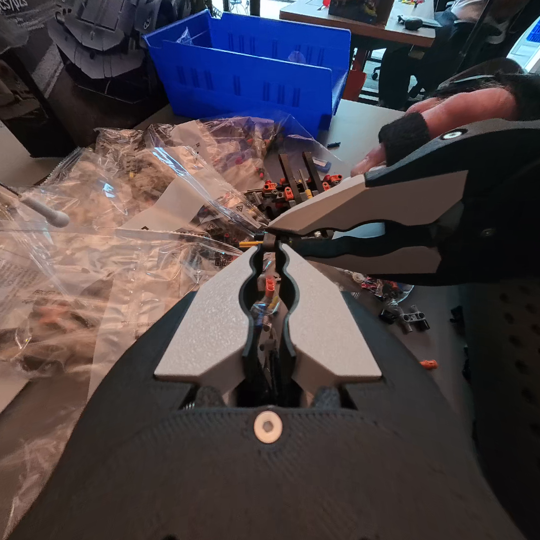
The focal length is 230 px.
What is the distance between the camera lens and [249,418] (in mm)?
51

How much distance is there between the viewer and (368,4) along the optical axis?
3.472 ft

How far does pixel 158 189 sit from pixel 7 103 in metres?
0.22

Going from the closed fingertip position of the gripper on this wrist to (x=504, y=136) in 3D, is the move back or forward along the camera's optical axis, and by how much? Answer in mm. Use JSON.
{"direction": "back", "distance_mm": 65}

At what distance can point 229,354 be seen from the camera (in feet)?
0.23

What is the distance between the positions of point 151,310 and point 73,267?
0.07m

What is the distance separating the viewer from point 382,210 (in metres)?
0.12

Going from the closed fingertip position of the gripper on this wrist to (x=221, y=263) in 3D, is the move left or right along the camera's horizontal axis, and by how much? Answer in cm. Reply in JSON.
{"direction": "left", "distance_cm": 4.6}

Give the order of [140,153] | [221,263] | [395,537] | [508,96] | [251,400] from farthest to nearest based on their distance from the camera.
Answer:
[140,153]
[221,263]
[251,400]
[508,96]
[395,537]

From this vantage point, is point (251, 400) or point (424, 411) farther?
point (251, 400)

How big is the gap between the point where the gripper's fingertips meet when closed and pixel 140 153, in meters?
0.25

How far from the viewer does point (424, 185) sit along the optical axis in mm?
105

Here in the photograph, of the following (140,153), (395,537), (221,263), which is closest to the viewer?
(395,537)

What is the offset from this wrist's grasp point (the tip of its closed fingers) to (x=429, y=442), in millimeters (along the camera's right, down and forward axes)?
(35, 54, -101)

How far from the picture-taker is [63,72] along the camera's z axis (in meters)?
0.28

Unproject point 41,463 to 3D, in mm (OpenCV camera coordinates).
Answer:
(-149, 126, 148)

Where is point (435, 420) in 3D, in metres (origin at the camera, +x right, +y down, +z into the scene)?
(0.039, 0.036, 0.054)

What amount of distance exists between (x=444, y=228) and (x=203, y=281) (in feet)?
0.59

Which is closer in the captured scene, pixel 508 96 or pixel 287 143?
pixel 508 96

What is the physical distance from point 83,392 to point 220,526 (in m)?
0.20

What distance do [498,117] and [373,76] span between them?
9.915ft

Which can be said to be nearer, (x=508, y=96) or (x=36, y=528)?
(x=36, y=528)

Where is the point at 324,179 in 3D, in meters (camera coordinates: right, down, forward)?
(0.070, -0.115, 0.288)

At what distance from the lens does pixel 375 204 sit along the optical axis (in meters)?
0.12

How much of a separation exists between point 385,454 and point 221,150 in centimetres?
35.5

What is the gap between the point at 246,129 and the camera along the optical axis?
1.036 ft

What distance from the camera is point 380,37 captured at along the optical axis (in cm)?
106.9
